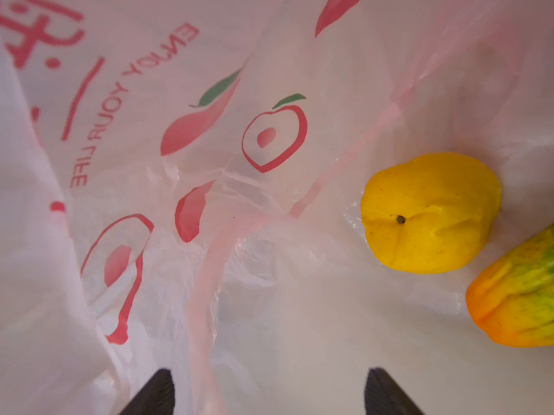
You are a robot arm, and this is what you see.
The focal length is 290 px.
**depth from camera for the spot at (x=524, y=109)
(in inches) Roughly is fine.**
7 in

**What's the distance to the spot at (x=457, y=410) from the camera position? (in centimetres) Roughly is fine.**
22 cm

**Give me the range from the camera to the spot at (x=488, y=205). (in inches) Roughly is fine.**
7 in

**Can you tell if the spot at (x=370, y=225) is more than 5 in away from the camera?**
yep

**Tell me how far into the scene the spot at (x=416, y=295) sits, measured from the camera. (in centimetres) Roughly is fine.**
25 cm

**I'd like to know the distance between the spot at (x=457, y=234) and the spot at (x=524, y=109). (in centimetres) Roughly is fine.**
8 cm

